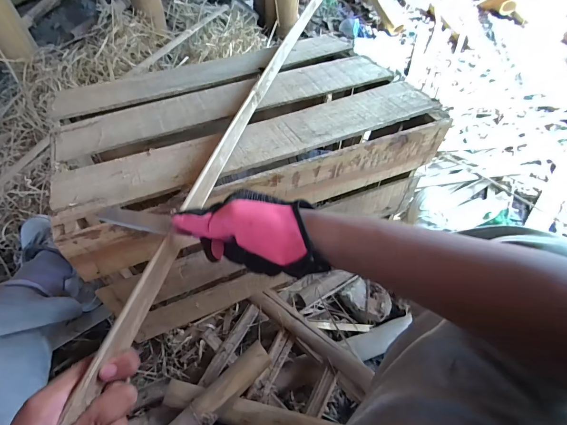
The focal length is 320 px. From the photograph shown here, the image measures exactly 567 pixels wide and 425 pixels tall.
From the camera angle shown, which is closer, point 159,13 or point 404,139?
point 404,139

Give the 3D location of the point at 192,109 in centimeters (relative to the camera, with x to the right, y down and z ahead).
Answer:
(-15.0, -16.8, 51.7)

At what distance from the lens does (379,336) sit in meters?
0.69

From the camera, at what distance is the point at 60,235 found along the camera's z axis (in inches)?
14.14

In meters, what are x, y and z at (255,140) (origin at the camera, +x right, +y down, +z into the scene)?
(-0.044, -0.107, 0.479)

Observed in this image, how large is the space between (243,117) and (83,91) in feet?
1.06

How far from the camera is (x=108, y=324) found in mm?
672

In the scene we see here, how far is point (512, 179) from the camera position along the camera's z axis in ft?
3.42

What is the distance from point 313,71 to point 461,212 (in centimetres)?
58.2

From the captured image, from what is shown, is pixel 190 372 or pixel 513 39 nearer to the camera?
pixel 190 372

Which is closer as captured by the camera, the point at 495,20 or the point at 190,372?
the point at 190,372

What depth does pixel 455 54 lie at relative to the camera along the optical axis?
1.40m

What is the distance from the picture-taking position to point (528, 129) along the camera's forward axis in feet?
3.91

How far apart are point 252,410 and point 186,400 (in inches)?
4.57

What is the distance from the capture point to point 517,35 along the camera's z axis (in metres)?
1.54

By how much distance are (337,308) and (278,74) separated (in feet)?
1.71

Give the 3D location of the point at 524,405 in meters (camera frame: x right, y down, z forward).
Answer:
(0.189, 0.153, 0.274)

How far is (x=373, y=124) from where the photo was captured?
505 millimetres

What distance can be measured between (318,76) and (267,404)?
0.59 metres

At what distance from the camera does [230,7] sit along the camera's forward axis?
1.20 metres

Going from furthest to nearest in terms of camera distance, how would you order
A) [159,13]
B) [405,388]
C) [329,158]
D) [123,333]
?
[159,13]
[329,158]
[405,388]
[123,333]

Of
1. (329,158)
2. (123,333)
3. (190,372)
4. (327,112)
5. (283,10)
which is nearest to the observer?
(123,333)

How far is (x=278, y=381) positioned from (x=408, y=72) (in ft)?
3.98
